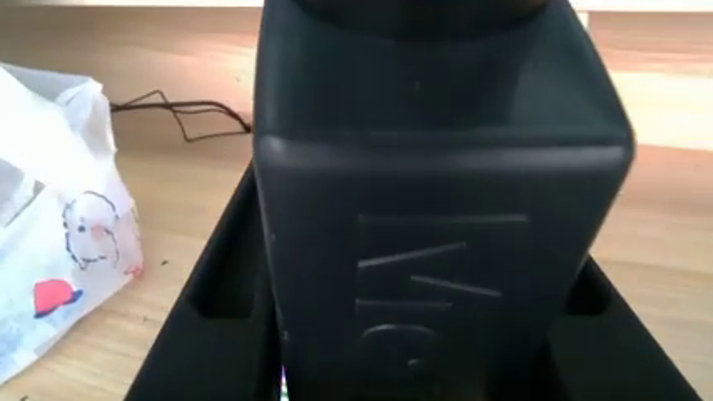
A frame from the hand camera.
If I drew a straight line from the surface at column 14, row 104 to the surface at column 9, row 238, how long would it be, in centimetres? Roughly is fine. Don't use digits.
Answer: thirteen centimetres
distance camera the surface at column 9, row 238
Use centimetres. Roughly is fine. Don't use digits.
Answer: thirty-five centimetres
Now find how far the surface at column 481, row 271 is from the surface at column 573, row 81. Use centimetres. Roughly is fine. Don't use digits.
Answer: two centimetres
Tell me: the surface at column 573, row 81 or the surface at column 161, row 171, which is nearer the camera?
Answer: the surface at column 573, row 81
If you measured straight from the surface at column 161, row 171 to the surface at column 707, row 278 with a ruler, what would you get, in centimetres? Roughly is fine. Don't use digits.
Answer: forty-eight centimetres
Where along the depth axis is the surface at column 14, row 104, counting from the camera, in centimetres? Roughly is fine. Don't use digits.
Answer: forty-two centimetres
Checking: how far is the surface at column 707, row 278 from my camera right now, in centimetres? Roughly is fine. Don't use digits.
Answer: thirty-eight centimetres
